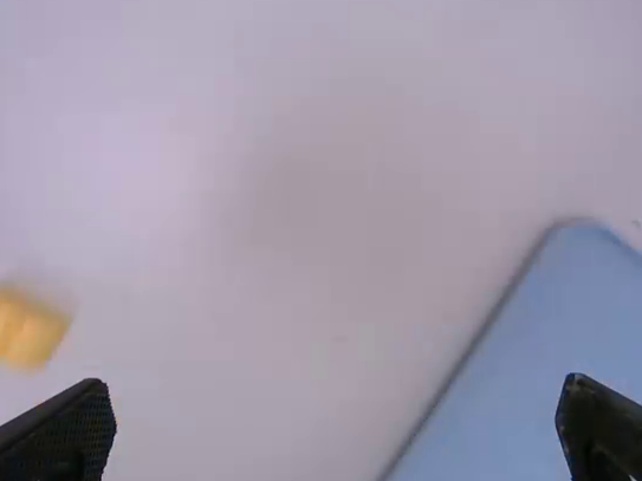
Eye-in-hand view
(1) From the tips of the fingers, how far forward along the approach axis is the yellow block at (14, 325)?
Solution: Approximately 0.146 m
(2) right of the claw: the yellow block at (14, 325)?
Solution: No
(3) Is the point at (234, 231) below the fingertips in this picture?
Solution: No
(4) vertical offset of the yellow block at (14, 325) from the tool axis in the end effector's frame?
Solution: 0.092 m down
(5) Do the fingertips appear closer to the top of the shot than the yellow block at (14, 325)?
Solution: No
